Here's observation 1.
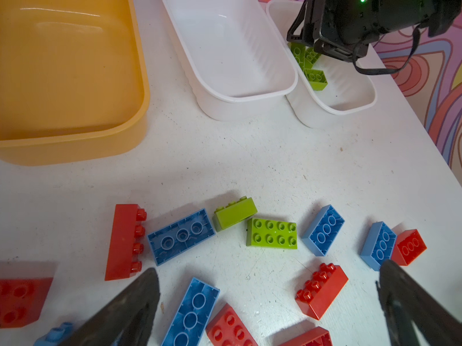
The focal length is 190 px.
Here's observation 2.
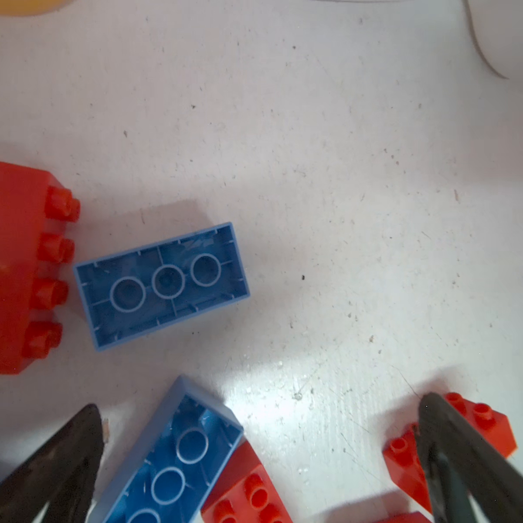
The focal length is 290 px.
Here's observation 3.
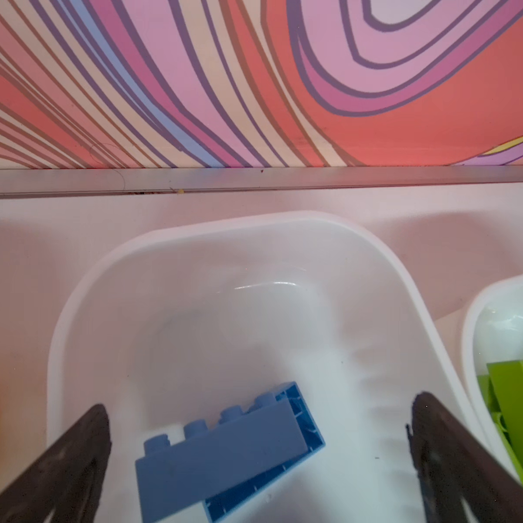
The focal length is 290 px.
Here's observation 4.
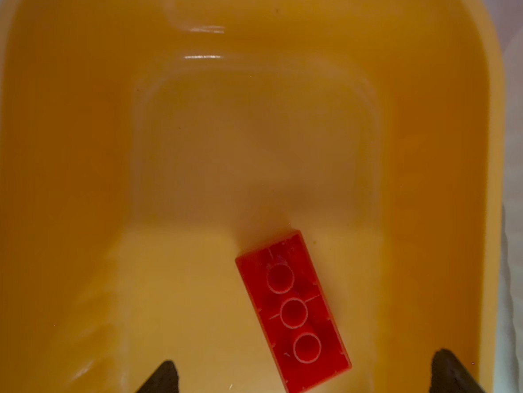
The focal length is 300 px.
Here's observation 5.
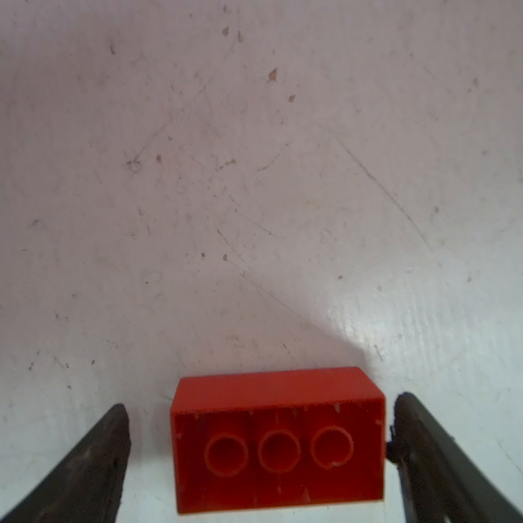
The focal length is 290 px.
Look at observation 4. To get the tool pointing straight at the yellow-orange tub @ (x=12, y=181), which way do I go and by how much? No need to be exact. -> In the wrist camera view, aligning the jaws with the yellow-orange tub @ (x=12, y=181) takes a move of 84 mm left and 53 mm up.
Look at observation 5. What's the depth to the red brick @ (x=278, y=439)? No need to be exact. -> The camera sees the red brick @ (x=278, y=439) at a depth of 91 mm.
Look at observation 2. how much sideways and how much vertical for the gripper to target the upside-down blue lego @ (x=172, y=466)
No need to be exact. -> Lining up the fingers on the upside-down blue lego @ (x=172, y=466) means moving them 24 mm left and 35 mm down.
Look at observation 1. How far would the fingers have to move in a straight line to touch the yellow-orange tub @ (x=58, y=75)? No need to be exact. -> The Euclidean distance from the gripper fingertips to the yellow-orange tub @ (x=58, y=75) is 330 mm.
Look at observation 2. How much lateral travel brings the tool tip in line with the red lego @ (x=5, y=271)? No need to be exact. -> The lateral move that lines the hand up with the red lego @ (x=5, y=271) is 74 mm left.
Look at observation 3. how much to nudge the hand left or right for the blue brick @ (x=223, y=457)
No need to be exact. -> Seen from the wrist camera, the blue brick @ (x=223, y=457) is offset from the fingertips by 4 mm left.
